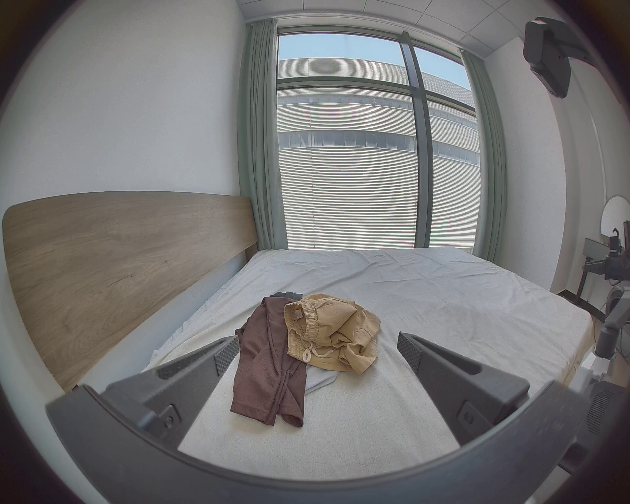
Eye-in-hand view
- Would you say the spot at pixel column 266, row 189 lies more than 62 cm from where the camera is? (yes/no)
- yes
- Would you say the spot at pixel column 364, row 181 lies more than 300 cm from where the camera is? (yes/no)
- no
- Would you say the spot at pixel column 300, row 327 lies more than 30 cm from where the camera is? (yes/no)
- yes
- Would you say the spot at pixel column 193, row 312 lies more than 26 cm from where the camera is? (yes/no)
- yes
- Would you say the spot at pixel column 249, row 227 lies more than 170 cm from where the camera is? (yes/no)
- no
